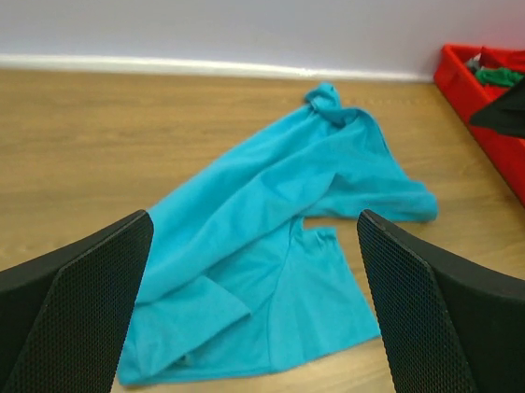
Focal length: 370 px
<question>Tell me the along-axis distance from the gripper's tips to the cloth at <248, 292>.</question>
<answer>8.0 cm.</answer>
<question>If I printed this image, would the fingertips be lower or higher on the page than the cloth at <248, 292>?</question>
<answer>Higher.</answer>
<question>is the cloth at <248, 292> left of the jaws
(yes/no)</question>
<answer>Yes.</answer>
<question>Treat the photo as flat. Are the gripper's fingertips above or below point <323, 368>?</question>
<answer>Above.</answer>
